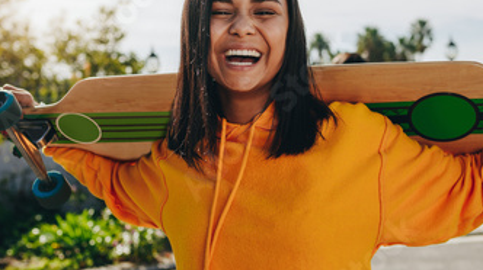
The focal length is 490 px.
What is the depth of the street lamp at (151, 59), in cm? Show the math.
Endpoints: (153, 48), (148, 73)
Real size ≈ 37.7 cm
Size in pixels = √((153 - 148)² + (73 - 48)²) = 25 px
Depth = focal length × real size / size in pixels = 490 × 37.7 / 25 = 738.9 cm
